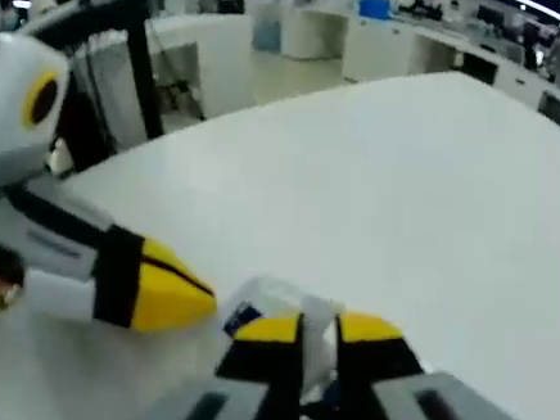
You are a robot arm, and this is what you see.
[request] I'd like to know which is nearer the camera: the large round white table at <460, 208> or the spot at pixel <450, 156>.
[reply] The large round white table at <460, 208>.
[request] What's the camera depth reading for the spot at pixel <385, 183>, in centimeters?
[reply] Approx. 22.1 cm.
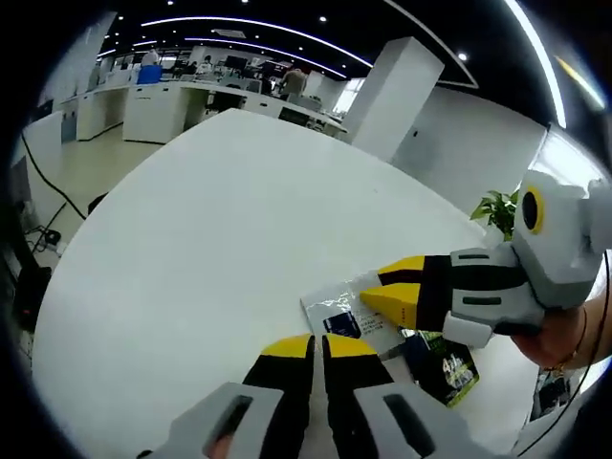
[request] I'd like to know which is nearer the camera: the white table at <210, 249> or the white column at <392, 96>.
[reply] The white table.
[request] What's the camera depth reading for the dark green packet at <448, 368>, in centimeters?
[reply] Approx. 13.3 cm.
